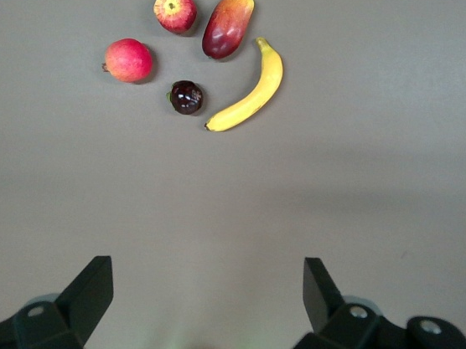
displacement to the banana at x=235, y=114, fingertip origin, gripper axes
Tell me briefly. Looks like 2.3cm to the right, 9.2cm up and 42.5cm forward.
